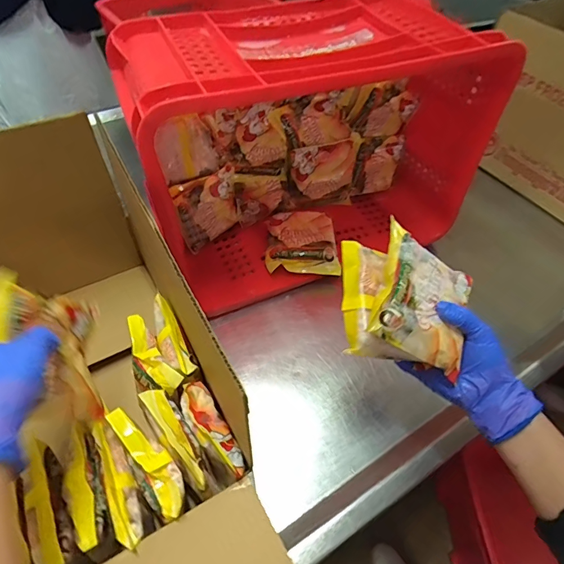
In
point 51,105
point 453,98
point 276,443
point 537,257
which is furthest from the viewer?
point 51,105

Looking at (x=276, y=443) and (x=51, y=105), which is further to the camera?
(x=51, y=105)

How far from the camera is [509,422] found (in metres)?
0.397

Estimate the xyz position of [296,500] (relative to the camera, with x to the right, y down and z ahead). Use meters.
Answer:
(0.018, 0.271, 0.499)

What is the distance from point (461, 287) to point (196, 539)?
0.368 metres

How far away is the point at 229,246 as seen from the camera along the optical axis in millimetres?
750

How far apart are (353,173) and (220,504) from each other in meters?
0.607

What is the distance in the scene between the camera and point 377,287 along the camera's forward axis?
430 mm

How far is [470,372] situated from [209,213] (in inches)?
18.58

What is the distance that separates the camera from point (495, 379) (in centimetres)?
40.7

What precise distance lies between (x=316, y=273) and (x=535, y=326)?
0.460m

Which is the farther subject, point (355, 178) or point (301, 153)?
point (355, 178)

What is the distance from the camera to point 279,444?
0.545 metres

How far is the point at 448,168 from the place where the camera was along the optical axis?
0.706 m

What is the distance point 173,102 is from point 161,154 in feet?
0.813

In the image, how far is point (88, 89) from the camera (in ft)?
3.394

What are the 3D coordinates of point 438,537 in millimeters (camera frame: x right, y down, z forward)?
(451, 737, 1164)

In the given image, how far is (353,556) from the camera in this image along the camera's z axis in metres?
1.075

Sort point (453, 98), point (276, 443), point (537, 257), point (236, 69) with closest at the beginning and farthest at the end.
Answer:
point (236, 69)
point (276, 443)
point (453, 98)
point (537, 257)

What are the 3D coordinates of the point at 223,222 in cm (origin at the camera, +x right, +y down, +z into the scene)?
(-10.6, -10.7, 72.6)

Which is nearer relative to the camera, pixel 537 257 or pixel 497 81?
pixel 497 81

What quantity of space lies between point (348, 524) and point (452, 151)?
0.591 m

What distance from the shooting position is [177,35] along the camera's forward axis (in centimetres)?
55.0
